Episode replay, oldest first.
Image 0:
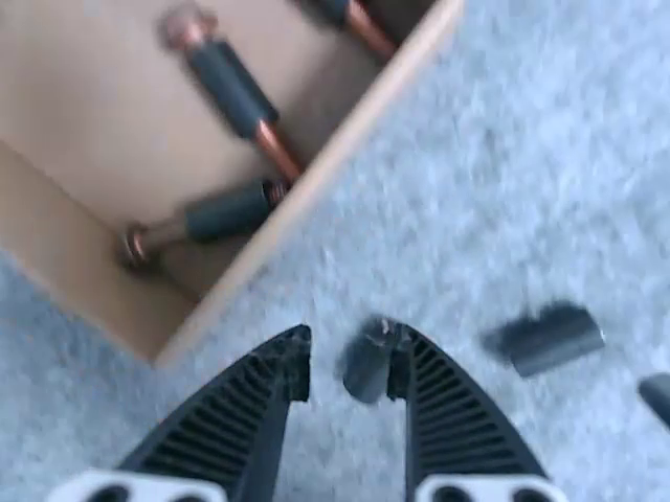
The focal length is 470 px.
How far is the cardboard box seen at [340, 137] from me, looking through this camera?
roughly 0.138 m
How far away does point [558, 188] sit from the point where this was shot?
roughly 0.180 m
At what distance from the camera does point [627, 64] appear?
roughly 0.166 m
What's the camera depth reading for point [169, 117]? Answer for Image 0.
roughly 0.194 m
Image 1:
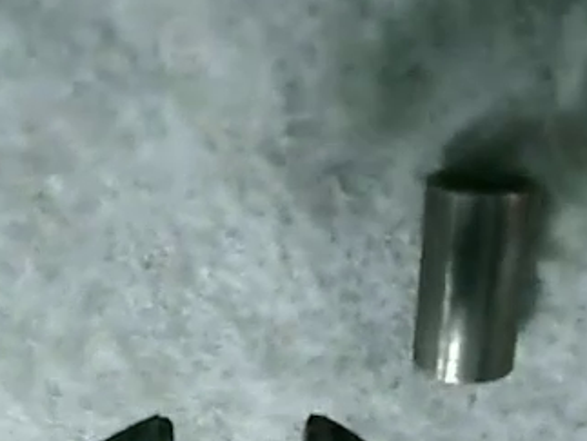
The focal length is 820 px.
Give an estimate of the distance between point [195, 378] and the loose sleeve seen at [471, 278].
roughly 0.063 m
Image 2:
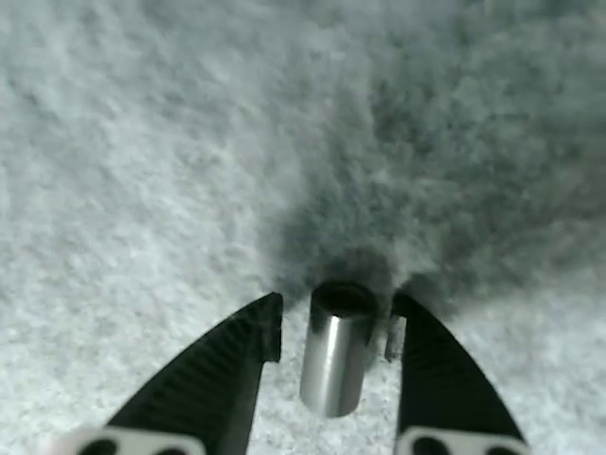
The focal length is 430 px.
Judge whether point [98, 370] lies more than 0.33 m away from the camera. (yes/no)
no
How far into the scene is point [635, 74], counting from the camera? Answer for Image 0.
roughly 0.167 m
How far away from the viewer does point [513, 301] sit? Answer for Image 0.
roughly 0.193 m
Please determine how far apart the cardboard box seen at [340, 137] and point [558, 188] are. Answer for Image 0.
roughly 0.093 m
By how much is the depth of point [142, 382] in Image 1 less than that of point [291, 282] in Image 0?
0.031 m
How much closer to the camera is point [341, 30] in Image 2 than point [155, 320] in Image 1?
0.075 m
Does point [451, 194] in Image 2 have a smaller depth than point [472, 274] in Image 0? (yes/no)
yes
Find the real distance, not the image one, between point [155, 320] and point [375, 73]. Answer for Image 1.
roughly 0.067 m
